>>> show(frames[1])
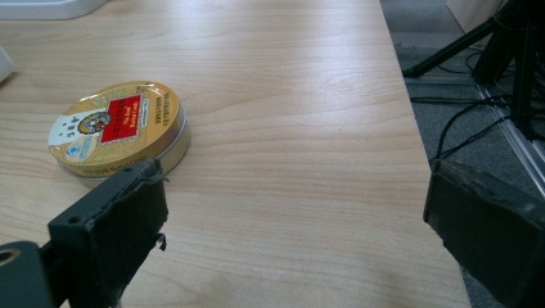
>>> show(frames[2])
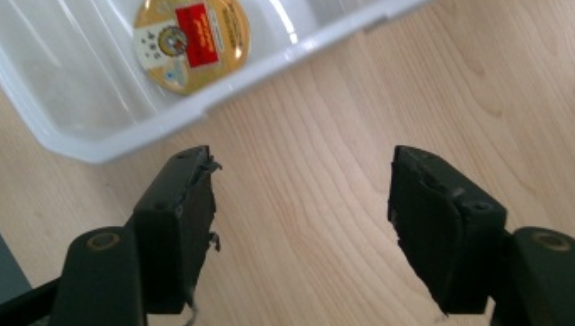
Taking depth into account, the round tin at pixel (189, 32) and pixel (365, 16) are 11.9 centimeters apart.
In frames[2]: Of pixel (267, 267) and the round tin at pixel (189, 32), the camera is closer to the round tin at pixel (189, 32).
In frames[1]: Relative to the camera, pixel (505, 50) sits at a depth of 101.0 centimeters.
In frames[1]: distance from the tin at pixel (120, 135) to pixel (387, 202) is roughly 13.6 centimeters
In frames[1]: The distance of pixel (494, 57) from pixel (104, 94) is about 132.1 centimeters.
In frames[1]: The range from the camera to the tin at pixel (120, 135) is 14.1 centimeters.
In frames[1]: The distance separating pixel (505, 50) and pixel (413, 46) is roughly 41.7 centimeters.
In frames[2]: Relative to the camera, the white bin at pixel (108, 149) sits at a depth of 23.8 centimeters.
